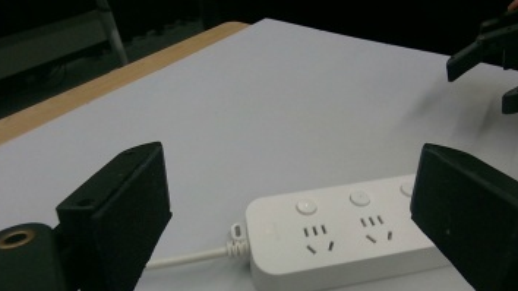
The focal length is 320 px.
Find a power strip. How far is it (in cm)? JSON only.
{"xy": [335, 237], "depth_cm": 21.8}
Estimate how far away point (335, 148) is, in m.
0.339
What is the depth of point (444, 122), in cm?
36.7
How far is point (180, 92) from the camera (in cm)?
44.4
